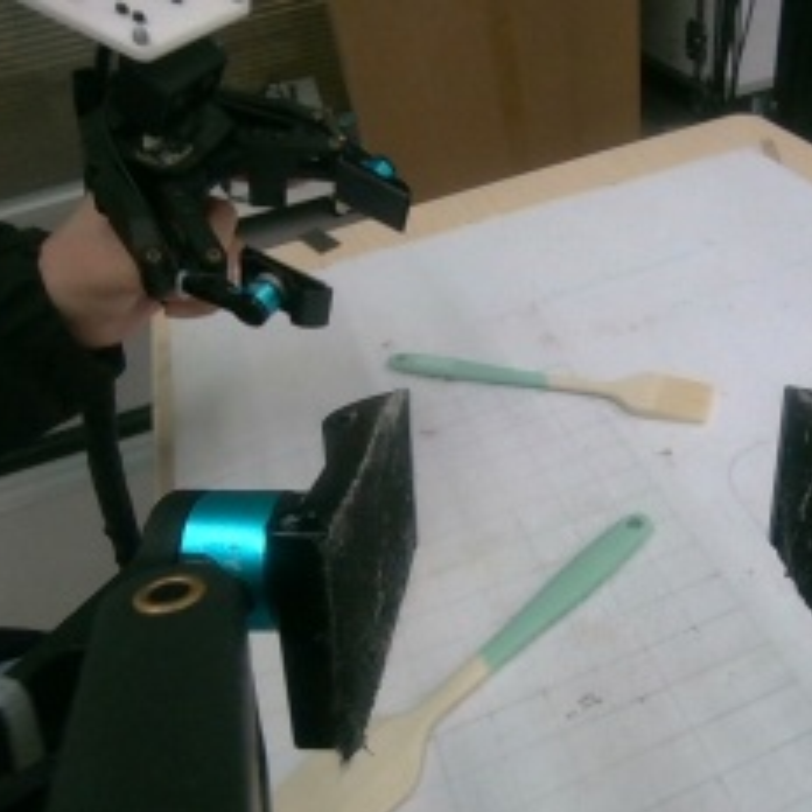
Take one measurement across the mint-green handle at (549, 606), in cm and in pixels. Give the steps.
Real size: about 10.3 cm
Edge pixels: (487, 663), (645, 518)
Apparent size = sqrt((645 - 487)^2 + (663 - 518)^2) = 214 px
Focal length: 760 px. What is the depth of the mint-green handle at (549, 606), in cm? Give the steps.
Depth = focal length * real size / apparent size = 760 * 10.3 / 214 = 36.6 cm
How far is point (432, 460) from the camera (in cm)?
42.6
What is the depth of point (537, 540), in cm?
37.5
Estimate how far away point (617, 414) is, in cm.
43.4
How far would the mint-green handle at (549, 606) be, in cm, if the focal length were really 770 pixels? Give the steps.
Depth = focal length * real size / apparent size = 770 * 10.3 / 214 = 37.1 cm
